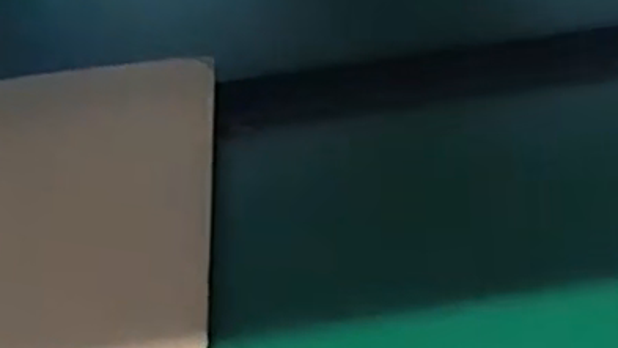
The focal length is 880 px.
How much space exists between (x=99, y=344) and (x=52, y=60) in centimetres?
27.0

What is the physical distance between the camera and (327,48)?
0.679m

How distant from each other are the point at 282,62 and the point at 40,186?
0.224 meters

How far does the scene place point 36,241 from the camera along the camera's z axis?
0.490m

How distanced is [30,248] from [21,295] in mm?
27

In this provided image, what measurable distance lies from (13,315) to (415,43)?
1.230ft

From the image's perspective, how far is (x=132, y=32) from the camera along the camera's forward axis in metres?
0.668

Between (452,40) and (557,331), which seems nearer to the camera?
(557,331)

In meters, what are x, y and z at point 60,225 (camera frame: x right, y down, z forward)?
(-0.136, 0.028, 0.498)

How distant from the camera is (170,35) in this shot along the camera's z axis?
66.2cm

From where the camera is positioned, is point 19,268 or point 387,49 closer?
point 19,268

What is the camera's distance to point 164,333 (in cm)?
49.4

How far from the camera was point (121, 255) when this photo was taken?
0.503 metres

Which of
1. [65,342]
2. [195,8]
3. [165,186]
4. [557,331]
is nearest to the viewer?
[557,331]

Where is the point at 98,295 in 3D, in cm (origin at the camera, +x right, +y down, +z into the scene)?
(-11.3, 6.5, 49.2)

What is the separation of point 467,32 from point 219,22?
20.3 cm

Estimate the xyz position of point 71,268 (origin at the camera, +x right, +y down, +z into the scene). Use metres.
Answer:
(-0.128, 0.051, 0.491)

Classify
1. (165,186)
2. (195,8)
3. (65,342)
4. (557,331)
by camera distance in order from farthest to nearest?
(195,8), (165,186), (65,342), (557,331)

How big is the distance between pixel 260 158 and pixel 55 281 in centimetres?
14.0

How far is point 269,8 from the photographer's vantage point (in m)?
0.666

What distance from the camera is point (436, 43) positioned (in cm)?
70.8

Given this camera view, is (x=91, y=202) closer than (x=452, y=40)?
Yes

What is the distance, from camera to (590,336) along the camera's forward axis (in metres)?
0.416
